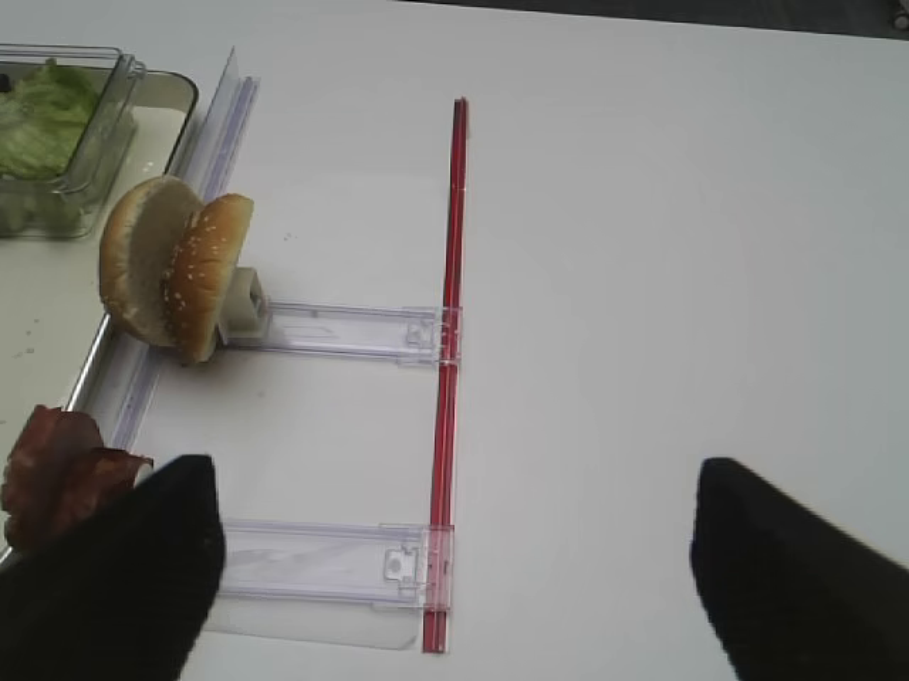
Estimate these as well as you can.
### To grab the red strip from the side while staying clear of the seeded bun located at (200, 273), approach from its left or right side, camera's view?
right

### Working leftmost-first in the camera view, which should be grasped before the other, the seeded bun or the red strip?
the seeded bun

